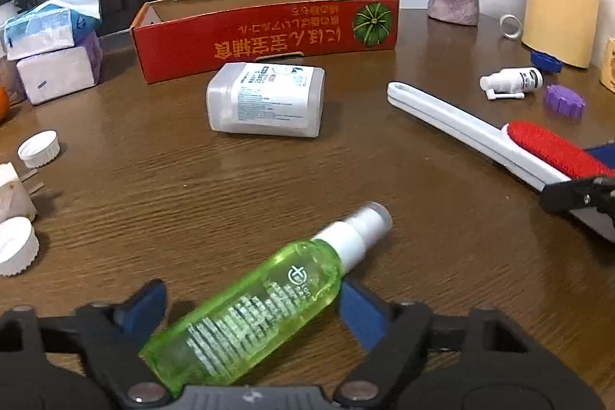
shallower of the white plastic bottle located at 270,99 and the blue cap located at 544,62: white plastic bottle
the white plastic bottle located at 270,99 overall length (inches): 3.3
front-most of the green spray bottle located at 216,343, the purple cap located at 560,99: green spray bottle
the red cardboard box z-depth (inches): 14.7
